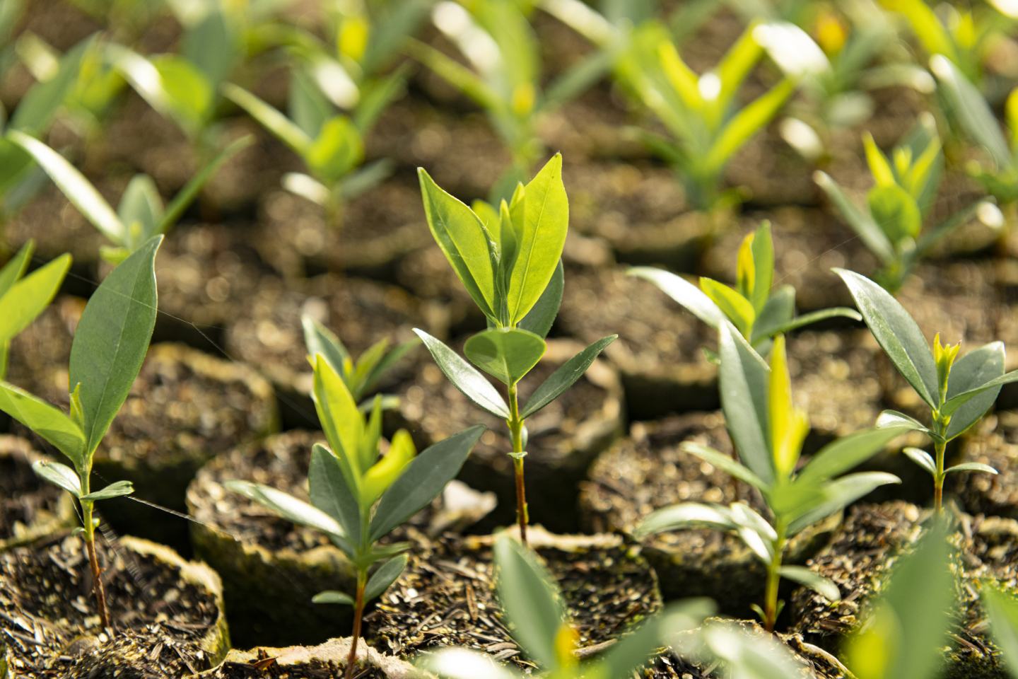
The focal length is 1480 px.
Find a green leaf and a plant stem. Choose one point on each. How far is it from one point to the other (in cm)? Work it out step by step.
Green leaf: at (114, 340), depth ~ 27.9 cm
Plant stem: at (517, 462), depth ~ 28.7 cm
Gap in the image plane ~ 8.0 cm
Depth gap = 28.7 - 27.9 = 0.8 cm
Straight-line distance = sqrt(gap in the image plane**2 + depth gap**2) = sqrt(8.0**2 + 0.8**2) = 8.0 cm
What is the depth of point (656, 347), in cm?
39.8
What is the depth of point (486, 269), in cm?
27.5
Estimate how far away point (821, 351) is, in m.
0.392
